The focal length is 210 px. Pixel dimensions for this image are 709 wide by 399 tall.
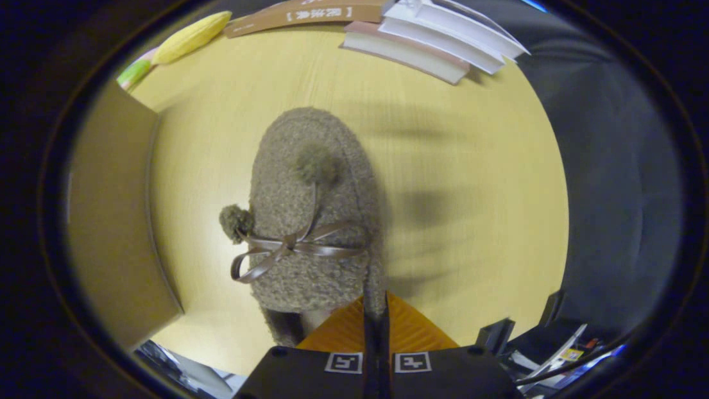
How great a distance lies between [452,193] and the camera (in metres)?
0.19

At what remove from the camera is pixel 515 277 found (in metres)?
0.18

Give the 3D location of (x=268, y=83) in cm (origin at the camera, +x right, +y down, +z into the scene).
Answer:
(-10.0, -14.9, 18.7)

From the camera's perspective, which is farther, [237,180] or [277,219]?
[237,180]

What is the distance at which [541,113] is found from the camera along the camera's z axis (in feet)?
0.80

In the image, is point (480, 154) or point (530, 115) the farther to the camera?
point (530, 115)

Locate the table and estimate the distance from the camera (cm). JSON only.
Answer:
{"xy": [477, 170], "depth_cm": 19.9}

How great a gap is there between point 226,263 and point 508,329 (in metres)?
0.33

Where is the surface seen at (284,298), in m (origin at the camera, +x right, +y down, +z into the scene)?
(-0.033, 0.050, 0.082)

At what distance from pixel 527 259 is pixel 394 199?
0.20m

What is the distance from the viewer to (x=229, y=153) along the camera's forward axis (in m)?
0.17

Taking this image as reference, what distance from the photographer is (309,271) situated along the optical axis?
86mm

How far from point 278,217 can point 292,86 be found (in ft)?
0.58

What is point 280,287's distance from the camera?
83 millimetres

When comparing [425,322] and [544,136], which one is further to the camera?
[544,136]

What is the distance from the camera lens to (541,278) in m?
0.19

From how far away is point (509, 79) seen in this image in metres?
0.25

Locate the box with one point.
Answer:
(115, 234)

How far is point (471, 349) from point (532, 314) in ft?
0.93
